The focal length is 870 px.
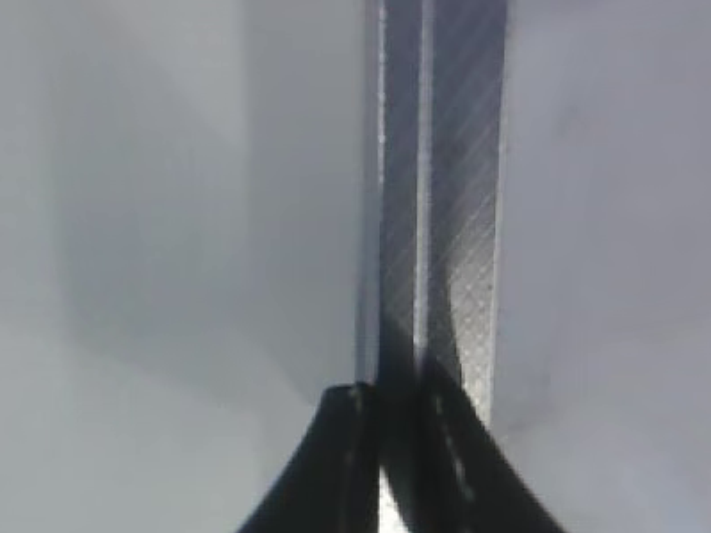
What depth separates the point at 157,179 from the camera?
0.12 meters

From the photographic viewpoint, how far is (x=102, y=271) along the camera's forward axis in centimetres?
12.7

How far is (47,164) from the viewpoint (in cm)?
12.1

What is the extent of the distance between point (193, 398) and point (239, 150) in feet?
0.13

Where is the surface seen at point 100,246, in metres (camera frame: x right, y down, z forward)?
(-0.036, -0.003, 0.126)

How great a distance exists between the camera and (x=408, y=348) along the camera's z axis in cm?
12.6

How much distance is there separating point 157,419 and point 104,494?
1.5cm

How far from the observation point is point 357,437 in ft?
0.33

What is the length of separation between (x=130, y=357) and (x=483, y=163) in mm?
59

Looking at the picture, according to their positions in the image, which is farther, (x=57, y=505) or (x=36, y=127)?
(x=57, y=505)

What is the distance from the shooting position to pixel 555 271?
0.13 m

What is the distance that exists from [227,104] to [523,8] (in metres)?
0.04

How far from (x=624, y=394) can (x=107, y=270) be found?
0.08 m

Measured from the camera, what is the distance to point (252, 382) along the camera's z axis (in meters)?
0.14

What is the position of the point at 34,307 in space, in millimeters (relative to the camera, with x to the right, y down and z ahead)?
(-46, 6, 128)

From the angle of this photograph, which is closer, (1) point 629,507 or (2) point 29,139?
(2) point 29,139

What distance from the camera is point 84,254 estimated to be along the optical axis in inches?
4.96

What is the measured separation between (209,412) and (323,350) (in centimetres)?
2.0

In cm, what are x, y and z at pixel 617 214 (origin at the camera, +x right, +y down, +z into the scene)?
(3.9, -0.8, 13.0)

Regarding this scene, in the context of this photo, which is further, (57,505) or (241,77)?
(57,505)

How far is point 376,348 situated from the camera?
12.7 cm
